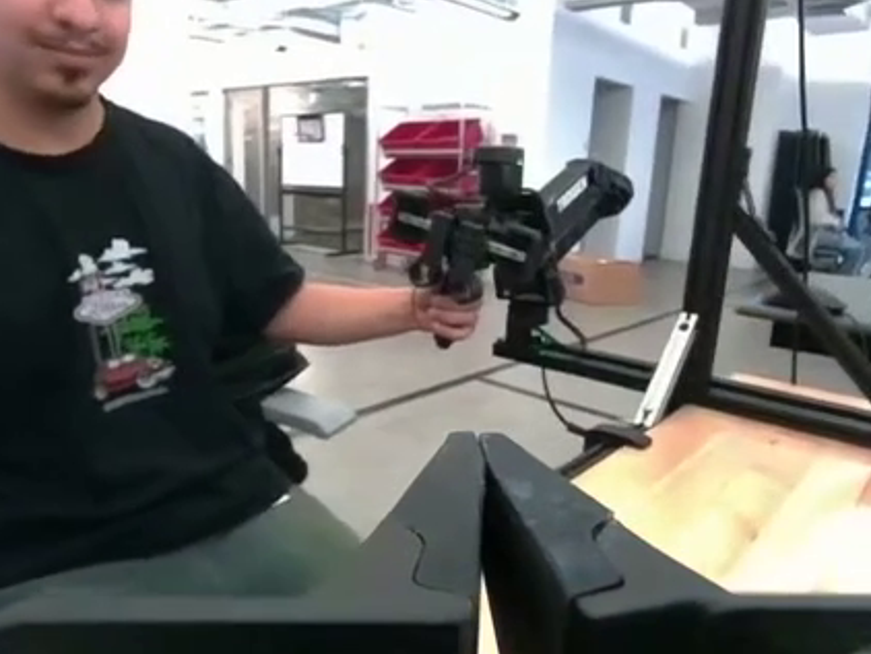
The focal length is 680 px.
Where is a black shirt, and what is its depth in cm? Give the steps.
Location: (23, 341)
Endpoints: (18, 581), (44, 157)
Size in pixels = √((44 − 18)² + (581 − 157)²) = 425 px
Real size ≈ 37.9 cm
Depth = focal length × real size / size in pixels = 680 × 37.9 / 425 = 60.6 cm
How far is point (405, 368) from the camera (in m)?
3.81
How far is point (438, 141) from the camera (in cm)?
540.4
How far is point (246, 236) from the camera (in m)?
0.77
